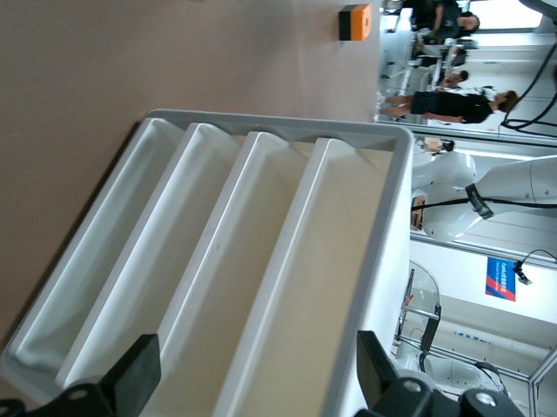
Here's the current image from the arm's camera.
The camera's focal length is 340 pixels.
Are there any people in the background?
Yes, a few people can be seen in the background.
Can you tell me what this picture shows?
A sideways view of a pale divided tray on a brown surface, with black gripper fingers at the edge, a small orange and black object nearby, and white robot arms and people in the background.
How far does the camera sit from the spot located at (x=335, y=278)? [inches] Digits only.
10.1
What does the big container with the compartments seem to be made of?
Plastic, by the look of it.
